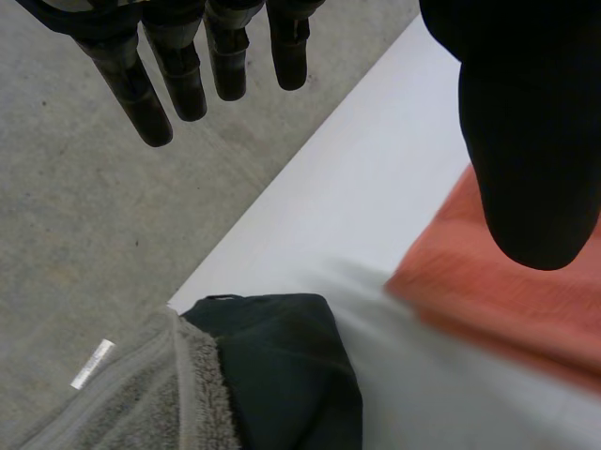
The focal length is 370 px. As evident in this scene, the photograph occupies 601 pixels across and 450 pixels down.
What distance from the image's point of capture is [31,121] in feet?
1.624

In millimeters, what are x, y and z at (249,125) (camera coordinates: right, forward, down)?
(-90, 637, -178)

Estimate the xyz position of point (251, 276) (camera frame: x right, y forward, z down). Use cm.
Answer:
(-6.2, 45.5, 5.9)

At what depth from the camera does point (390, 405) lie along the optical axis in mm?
214

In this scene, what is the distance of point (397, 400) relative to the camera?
213 millimetres

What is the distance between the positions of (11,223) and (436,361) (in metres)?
0.560

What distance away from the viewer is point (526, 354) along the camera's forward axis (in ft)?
0.597

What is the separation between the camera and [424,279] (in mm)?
261

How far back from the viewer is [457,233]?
10.55 inches

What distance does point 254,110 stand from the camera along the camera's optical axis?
0.638m

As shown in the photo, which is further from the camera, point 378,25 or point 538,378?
point 378,25

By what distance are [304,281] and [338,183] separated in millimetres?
155

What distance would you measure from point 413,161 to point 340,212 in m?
0.094

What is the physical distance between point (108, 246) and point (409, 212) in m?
0.456

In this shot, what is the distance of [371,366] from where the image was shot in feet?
0.797

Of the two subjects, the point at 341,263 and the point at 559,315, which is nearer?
the point at 559,315

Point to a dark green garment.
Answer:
[283, 376]

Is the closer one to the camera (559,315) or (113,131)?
(559,315)
